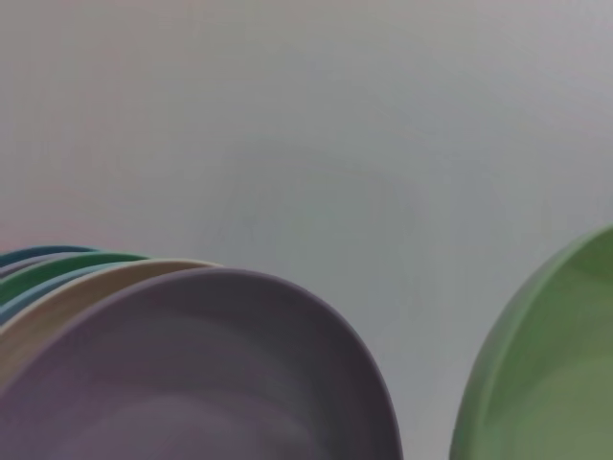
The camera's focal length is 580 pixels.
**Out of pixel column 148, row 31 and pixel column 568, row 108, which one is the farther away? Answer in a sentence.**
Given pixel column 148, row 31 and pixel column 568, row 108, the farther one from the lens is pixel column 568, row 108.

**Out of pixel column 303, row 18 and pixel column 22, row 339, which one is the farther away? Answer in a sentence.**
Given pixel column 303, row 18 and pixel column 22, row 339, the farther one from the lens is pixel column 303, row 18.

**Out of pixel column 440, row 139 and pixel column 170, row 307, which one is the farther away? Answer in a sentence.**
Given pixel column 440, row 139 and pixel column 170, row 307, the farther one from the lens is pixel column 440, row 139.

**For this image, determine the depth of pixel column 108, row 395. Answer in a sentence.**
From the lens, pixel column 108, row 395 is about 20.7cm away.

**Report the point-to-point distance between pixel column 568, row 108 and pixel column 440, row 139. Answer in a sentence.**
The segment joining pixel column 568, row 108 and pixel column 440, row 139 has a length of 13.3cm.

